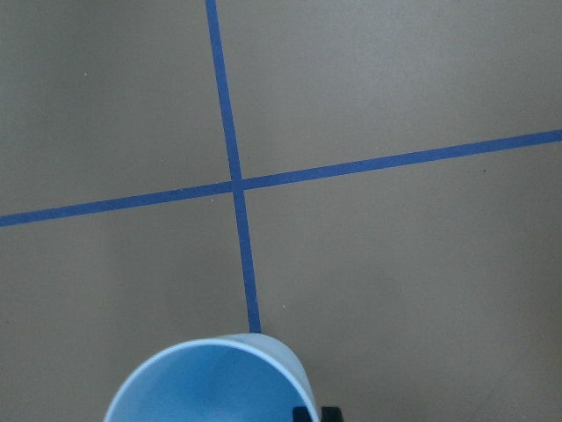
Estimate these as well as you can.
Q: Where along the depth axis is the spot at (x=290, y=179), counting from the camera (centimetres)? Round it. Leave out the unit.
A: 37
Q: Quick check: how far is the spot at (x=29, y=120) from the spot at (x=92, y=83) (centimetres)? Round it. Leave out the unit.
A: 7
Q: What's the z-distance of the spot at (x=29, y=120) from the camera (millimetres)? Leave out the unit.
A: 396
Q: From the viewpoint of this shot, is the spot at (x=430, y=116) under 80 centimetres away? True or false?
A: True
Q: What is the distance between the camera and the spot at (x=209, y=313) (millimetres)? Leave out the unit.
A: 362
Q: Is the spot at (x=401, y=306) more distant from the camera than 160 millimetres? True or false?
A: True
